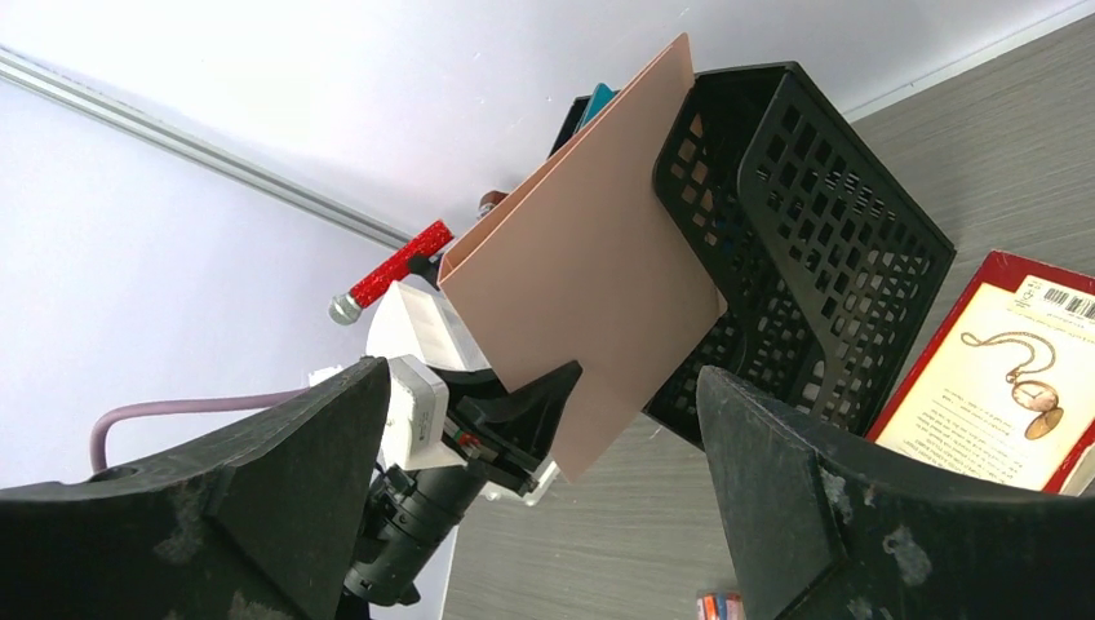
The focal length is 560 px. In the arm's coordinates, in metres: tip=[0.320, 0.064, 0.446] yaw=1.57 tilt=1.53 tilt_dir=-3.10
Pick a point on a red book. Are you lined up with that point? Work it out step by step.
Red book: at (987, 416)
Going straight down, the gripper lands at: (1034, 580)
Gap right in the picture ≈ 0.024 m (measured in the arm's xy plane; from this camera angle, the point appears left of the landing spot)
Gap up in the picture ≈ 0.100 m
Picture right, in the arm's axes = (cos(yaw), sin(yaw)) = (cos(1.57), sin(1.57)) = (0.001, 1.000)
Picture up, in the arm's axes = (-sin(yaw), cos(yaw)) = (-1.000, 0.001)
Move = gap right · picture right + gap up · picture up = 0.024 · (0.001, 1.000) + 0.100 · (-1.000, 0.001) = (-0.100, 0.024) m
New position = tip + move = (0.320, 0.064) + (-0.100, 0.024) = (0.220, 0.088) m
Distance to move = √((-0.100)² + 0.024²) = 0.103 m
Lined up (within 0.02 m)? 0.103 ≥ 0.02, so no
